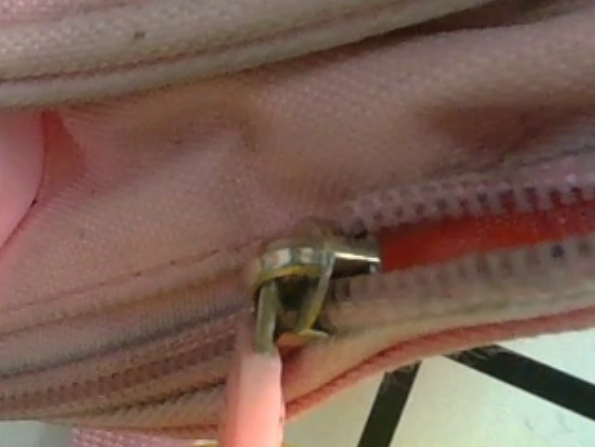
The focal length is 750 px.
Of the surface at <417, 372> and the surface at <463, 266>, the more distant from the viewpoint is the surface at <417, 372>.
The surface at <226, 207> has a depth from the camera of 7.9 cm.
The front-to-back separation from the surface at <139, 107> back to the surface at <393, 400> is 2.0 cm.
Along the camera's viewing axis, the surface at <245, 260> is 7.8 cm out.
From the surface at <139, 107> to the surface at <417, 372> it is 4.9 cm.
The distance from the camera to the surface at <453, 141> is 7.1 cm.
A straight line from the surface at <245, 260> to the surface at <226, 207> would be 0.6 cm long.
